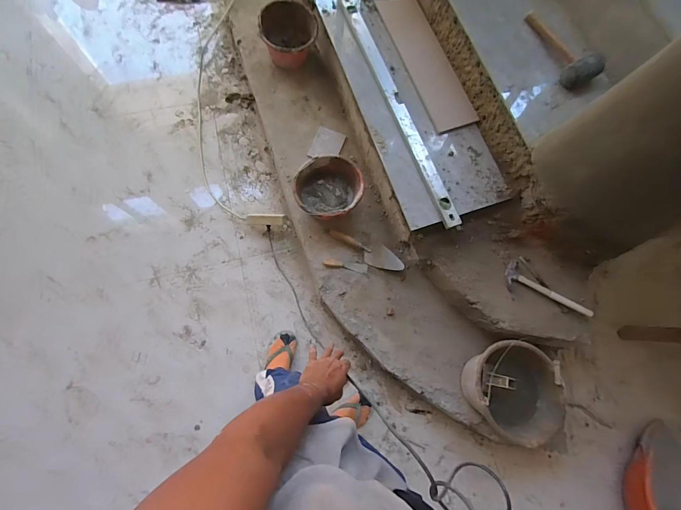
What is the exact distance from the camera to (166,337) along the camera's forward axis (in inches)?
51.48

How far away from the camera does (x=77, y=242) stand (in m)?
1.369

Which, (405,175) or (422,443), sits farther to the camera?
(422,443)

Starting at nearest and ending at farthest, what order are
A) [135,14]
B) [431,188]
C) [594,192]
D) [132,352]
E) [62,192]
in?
[594,192]
[431,188]
[132,352]
[62,192]
[135,14]

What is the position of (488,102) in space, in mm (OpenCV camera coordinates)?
(483, -502, 1114)

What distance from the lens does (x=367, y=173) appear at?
1.364 m

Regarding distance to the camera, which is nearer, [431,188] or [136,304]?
[431,188]

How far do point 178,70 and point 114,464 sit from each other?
5.439ft

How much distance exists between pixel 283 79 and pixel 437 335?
3.891 feet

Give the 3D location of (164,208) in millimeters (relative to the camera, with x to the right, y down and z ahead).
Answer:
(-760, -200, 1401)

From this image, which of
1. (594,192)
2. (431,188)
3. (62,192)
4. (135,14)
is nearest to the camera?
(594,192)

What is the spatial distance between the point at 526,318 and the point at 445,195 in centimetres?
47.4

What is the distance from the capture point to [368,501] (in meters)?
0.353

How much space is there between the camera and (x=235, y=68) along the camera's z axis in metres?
1.561

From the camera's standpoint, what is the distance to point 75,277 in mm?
1325

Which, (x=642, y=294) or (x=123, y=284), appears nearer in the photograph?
(x=123, y=284)

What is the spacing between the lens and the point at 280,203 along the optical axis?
1.465 m

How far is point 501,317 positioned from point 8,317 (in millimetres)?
1917

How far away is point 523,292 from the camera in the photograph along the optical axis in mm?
1112

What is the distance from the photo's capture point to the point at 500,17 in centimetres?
105.4

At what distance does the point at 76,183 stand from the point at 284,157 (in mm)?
944

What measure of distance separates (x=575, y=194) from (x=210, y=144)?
1.387 metres

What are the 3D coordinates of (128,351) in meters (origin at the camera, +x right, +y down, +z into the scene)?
(-0.820, 0.372, 1.264)
